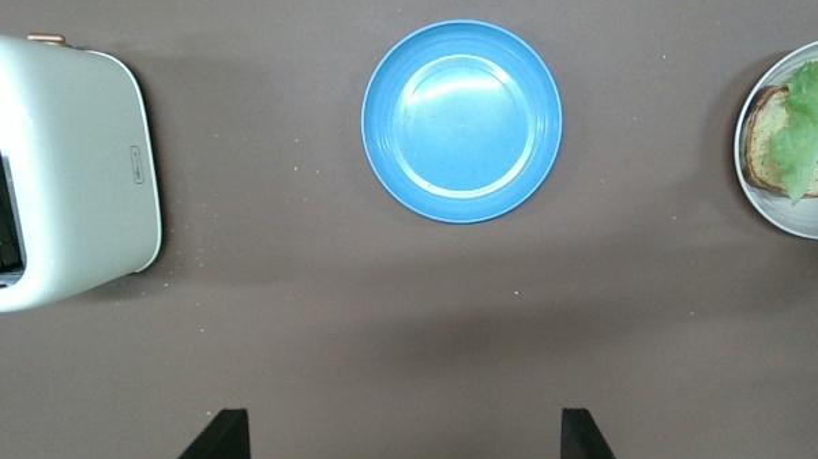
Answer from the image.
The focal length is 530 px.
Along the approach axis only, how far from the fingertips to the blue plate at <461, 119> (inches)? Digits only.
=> 15
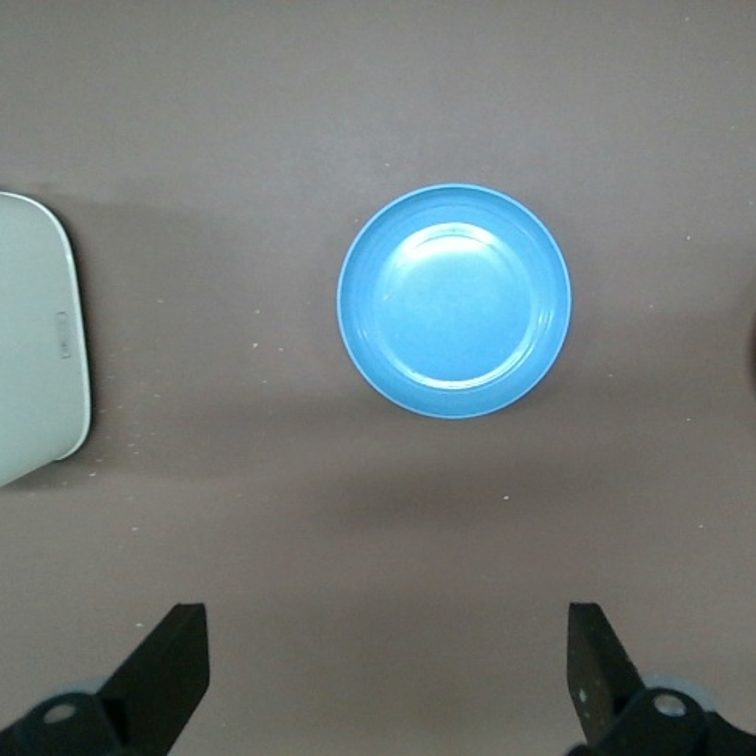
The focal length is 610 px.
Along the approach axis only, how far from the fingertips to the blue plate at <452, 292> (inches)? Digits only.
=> 15
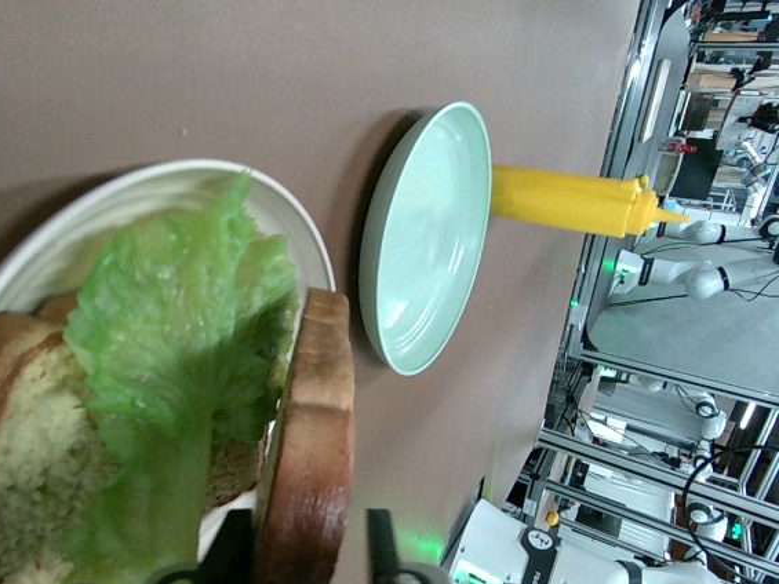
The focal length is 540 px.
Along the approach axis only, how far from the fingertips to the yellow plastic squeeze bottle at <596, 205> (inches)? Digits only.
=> 12
